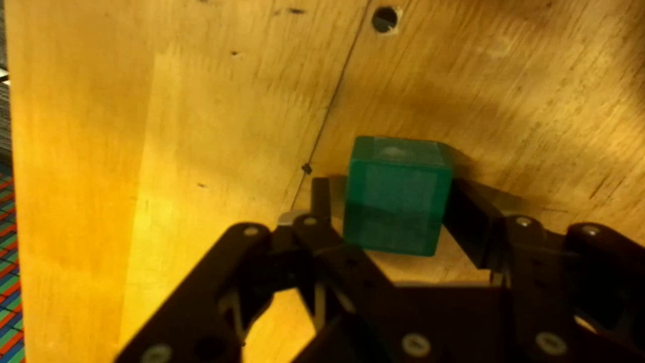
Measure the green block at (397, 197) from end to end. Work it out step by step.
Physical size ~ 4.7 cm
Edge pixels: (391, 252), (404, 139)
Size in the image = sqrt((404 - 391)**2 + (252 - 139)**2) = 114 px
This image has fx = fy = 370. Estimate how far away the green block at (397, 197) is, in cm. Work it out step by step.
Depth = focal length * physical size / size in the image = 370 * 4.7 / 114 = 15.3 cm
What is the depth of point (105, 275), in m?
0.226
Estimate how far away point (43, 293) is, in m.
0.246
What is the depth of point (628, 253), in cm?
10.8
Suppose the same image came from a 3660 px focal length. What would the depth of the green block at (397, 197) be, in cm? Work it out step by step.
Depth = focal length * physical size / size in the image = 3660 * 4.7 / 114 = 150.9 cm
